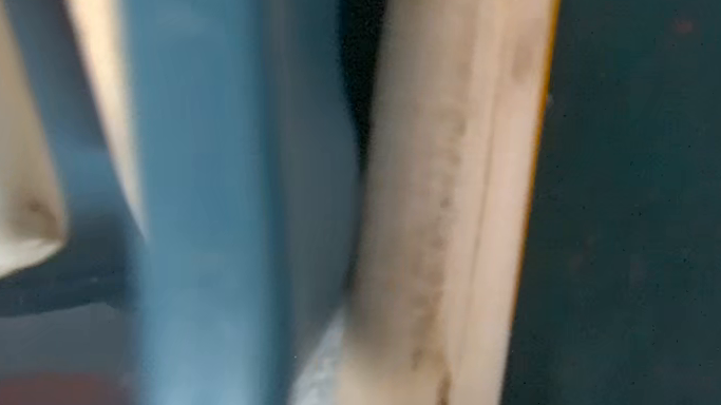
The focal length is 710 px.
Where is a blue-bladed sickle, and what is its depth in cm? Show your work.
Pixel: (444, 159)
Opposite edges: (364, 190), (530, 210)
Size in the image = sqrt((530 - 364)**2 + (210 - 190)**2) = 167 px
True size ~ 2.2 cm
Distance from the camera = focal length * true size / size in the image = 710 * 2.2 / 167 = 9.4 cm
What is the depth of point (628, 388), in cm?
11.4
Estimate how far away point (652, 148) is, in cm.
10.8
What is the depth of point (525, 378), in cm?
11.6
